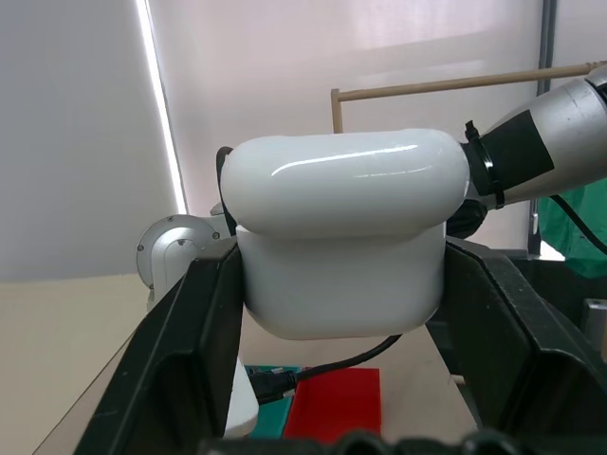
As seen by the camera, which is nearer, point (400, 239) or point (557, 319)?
point (557, 319)

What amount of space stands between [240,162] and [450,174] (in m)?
0.042

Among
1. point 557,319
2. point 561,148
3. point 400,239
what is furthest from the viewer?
point 561,148

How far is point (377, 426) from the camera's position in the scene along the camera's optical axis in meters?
0.288

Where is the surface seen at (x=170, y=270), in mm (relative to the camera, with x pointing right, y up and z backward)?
(-92, -29, -257)

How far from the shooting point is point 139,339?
0.063m

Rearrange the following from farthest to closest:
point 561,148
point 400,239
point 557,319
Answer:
point 561,148 > point 400,239 > point 557,319

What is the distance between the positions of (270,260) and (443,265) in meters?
0.042

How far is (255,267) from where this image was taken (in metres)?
0.090

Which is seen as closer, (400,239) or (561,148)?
(400,239)

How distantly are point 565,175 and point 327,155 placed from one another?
251mm

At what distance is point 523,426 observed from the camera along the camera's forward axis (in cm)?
6.5

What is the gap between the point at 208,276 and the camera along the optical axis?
2.98 inches

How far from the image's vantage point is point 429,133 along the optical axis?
78 mm

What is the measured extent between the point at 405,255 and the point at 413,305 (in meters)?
0.013

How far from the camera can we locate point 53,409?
0.381 metres

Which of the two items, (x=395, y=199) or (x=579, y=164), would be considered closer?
(x=395, y=199)

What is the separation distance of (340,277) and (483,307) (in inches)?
1.24

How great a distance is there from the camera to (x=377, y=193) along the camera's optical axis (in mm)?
73

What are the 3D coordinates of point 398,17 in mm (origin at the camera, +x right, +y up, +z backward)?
(241, 535, -940)

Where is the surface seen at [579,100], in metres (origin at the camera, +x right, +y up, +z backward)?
(0.182, 0.084, -0.243)

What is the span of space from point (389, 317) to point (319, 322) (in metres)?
0.017

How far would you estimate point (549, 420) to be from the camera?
0.203 ft
